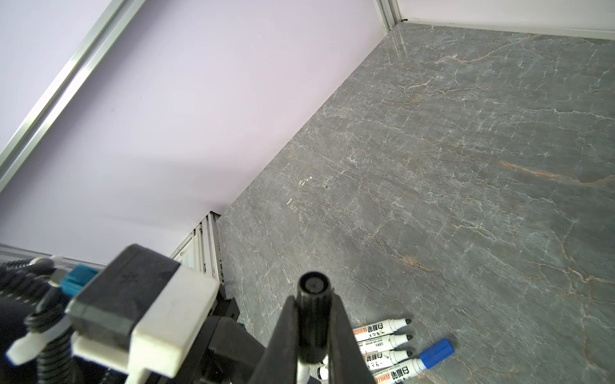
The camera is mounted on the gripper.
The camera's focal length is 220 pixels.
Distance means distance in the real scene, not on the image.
1. What is the Euclidean distance between the point at (116, 104) and the point at (261, 277)?
17.3 inches
2. Which one is less deep in the scene, the point at (261, 277) or the point at (269, 116)?
The point at (261, 277)
3. The point at (116, 104) or the point at (259, 357), farther from camera?
The point at (116, 104)
